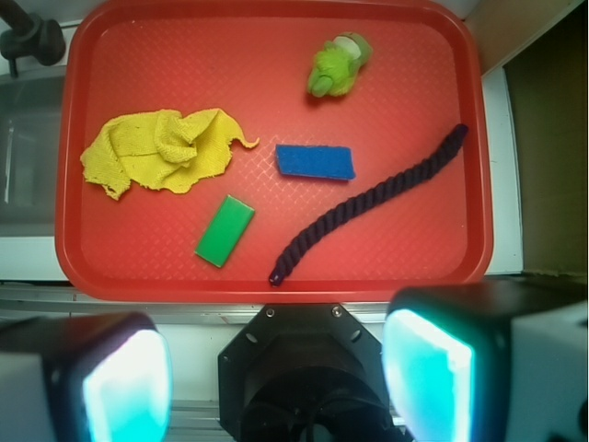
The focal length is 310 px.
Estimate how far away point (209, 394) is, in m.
0.28
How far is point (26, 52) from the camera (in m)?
0.27
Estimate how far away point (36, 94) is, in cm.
28.9
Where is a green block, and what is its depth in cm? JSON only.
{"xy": [227, 226], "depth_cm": 27.1}
